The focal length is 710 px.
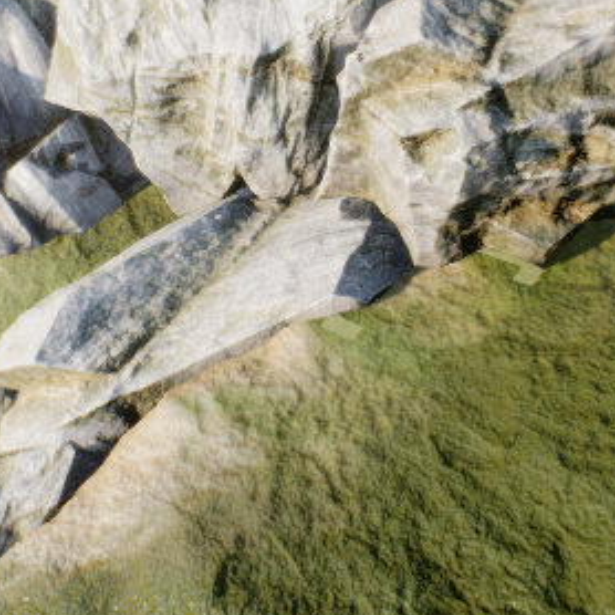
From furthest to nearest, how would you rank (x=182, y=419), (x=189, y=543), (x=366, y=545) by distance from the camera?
(x=182, y=419) → (x=189, y=543) → (x=366, y=545)

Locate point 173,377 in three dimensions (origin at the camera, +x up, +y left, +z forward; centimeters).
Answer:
(-69, 145, 763)

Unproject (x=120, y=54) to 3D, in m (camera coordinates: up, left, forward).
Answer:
(3.10, 2.29, 8.13)

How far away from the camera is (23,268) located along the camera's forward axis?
372 inches

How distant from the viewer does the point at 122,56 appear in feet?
26.6

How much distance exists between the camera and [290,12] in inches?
303

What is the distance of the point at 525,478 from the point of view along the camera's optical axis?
5.81m

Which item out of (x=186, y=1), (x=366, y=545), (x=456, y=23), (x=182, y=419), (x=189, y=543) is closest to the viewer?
(x=366, y=545)

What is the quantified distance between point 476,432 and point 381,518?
3.53 ft

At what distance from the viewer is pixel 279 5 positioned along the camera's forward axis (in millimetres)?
7760

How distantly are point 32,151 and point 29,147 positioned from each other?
1.28ft

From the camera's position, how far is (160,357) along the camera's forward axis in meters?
7.75

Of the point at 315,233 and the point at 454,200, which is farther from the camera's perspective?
the point at 315,233

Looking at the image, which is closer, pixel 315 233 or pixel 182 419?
pixel 182 419

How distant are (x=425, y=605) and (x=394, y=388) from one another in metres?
1.99

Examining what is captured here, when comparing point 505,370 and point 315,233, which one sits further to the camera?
point 315,233

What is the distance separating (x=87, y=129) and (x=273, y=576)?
6.69 m

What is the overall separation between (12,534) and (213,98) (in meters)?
5.19

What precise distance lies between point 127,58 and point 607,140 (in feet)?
17.6

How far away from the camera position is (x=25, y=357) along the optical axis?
302 inches

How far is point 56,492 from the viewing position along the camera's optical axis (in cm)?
739

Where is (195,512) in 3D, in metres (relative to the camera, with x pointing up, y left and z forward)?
(-1.75, 1.01, 6.50)

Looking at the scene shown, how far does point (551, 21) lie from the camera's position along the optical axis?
21.6ft
